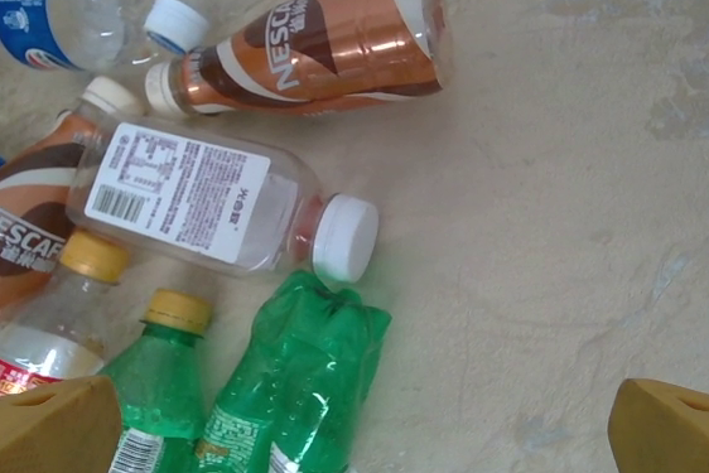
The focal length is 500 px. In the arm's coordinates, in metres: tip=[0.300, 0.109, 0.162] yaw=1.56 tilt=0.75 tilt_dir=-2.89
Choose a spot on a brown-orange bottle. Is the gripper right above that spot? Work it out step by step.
Brown-orange bottle: pixel (17, 226)
Spot straight below the gripper: (440, 371)
Offset right in the image: about -0.207 m
Offset up in the image: about 0.070 m
Image right, in the arm's axes = (cos(yaw), sin(yaw)) = (cos(1.56), sin(1.56)) = (0.011, 1.000)
Image up, in the arm's axes = (-sin(yaw), cos(yaw)) = (-1.000, 0.011)
Move = offset right * image right + offset up * image up = -0.207 * (0.011, 1.000) + 0.070 * (-1.000, 0.011) = (-0.072, -0.206) m
Target = tip + move = (0.300, 0.109) + (-0.072, -0.206) = (0.228, -0.097) m
Distance to move = sqrt((-0.072)^2 + (-0.206)^2) = 0.218 m
Lined up (within 0.02 m)? 0.218 >= 0.02, so no
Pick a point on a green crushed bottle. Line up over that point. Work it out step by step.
Green crushed bottle: pixel (280, 428)
Spot straight below the gripper: (440, 371)
Offset right in the image: about -0.061 m
Offset up in the image: about -0.022 m
Image right, in the arm's axes = (cos(yaw), sin(yaw)) = (cos(1.56), sin(1.56)) = (0.011, 1.000)
Image up, in the arm's axes = (-sin(yaw), cos(yaw)) = (-1.000, 0.011)
Move = offset right * image right + offset up * image up = -0.061 * (0.011, 1.000) + (-0.022) * (-1.000, 0.011) = (0.021, -0.061) m
Target = tip + move = (0.300, 0.109) + (0.021, -0.061) = (0.321, 0.048) m
Distance to move = sqrt(0.021^2 + (-0.061)^2) = 0.065 m
Lined up already (within 0.02 m)? 0.065 >= 0.02, so no
